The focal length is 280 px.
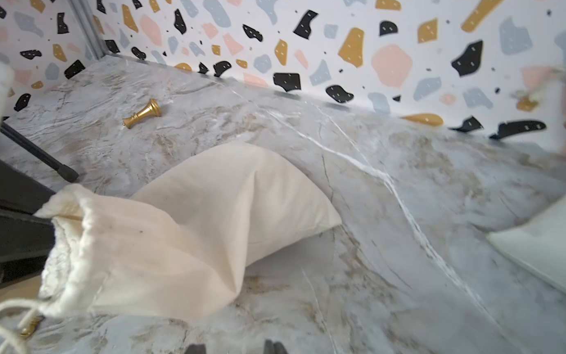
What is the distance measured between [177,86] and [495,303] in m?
0.563

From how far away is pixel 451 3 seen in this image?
39.4 cm

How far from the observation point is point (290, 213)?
27.1 centimetres

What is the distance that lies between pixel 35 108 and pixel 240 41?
442mm

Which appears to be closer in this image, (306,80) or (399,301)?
(399,301)

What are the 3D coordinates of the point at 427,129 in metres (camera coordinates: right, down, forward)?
(0.206, -0.062, 0.454)

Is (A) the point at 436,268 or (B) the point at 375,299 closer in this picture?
(B) the point at 375,299

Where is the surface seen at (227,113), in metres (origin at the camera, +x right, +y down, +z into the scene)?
(-0.101, -0.102, 0.483)

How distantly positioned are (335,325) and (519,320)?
0.525ft

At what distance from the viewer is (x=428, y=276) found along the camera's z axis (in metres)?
0.300

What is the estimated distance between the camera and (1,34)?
0.498 meters

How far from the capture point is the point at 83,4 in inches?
24.10

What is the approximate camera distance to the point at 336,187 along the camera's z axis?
0.376 meters

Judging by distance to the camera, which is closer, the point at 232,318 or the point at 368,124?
the point at 232,318

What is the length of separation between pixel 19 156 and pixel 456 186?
0.664 m

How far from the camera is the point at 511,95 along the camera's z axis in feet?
1.399

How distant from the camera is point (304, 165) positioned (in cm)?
40.0
